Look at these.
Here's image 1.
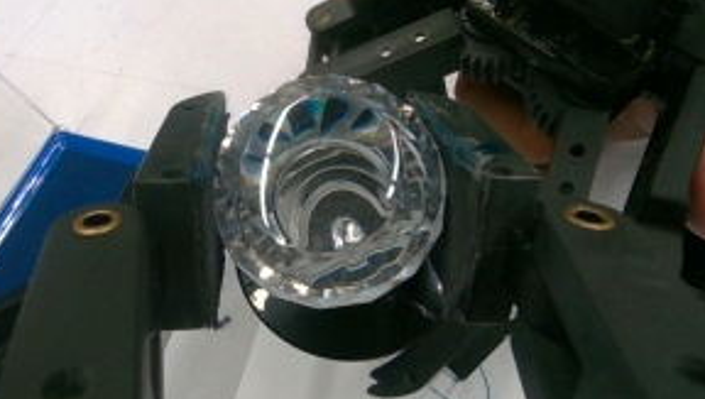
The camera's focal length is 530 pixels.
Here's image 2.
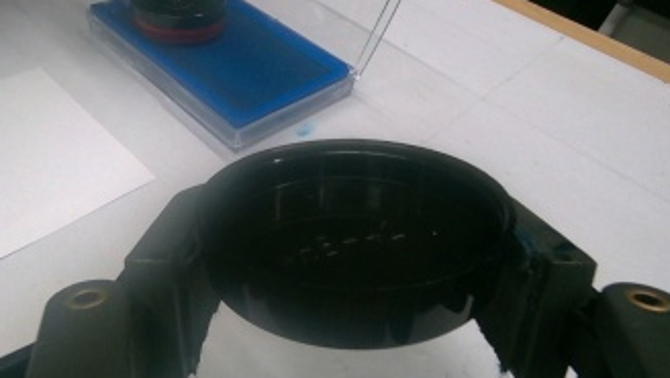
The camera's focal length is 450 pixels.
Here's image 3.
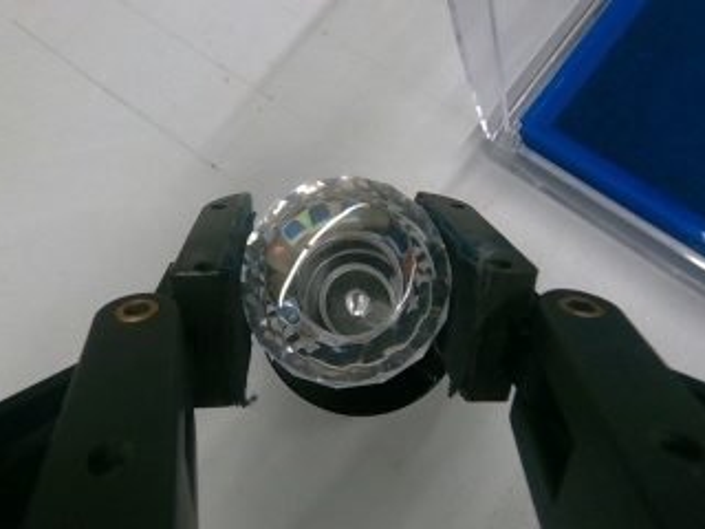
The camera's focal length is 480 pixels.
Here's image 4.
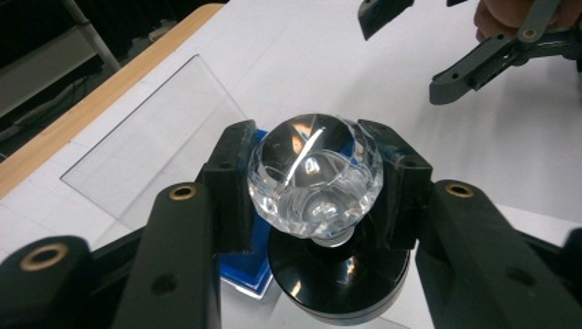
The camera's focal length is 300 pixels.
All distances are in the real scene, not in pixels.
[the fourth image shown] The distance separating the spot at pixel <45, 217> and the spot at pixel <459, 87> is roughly 35.6 centimeters.
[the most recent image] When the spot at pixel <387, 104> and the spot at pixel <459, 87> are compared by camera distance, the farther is the spot at pixel <387, 104>.
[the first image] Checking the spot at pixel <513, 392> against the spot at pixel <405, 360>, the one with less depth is the spot at pixel <405, 360>.
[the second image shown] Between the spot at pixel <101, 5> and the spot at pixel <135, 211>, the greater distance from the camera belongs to the spot at pixel <101, 5>.
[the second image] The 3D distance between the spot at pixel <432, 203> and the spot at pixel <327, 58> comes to 15.5 centimeters.
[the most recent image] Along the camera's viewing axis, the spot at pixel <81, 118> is 40.7 centimeters out.
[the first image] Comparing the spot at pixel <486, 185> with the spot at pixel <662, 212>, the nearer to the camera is the spot at pixel <486, 185>.
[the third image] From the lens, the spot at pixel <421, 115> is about 15.7 centimeters away.
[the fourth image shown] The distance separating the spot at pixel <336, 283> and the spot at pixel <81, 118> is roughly 44.5 centimeters.
